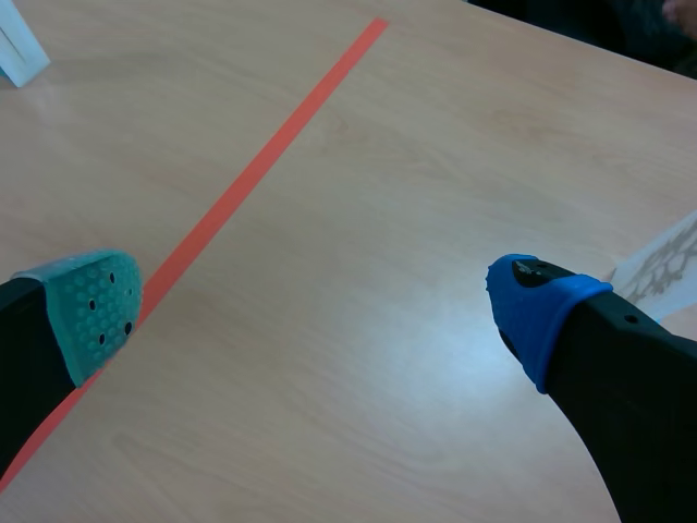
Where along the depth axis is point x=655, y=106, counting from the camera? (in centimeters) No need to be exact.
Maybe 49 centimeters.

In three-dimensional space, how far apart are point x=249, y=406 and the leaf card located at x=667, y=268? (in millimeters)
~300 millimeters

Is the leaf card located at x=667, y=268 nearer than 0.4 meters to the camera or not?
yes

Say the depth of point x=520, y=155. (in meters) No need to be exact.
It's roughly 0.44 meters from the lens.

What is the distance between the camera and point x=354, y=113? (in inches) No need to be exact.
Somewhere near 18 inches.

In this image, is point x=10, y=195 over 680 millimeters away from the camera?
no

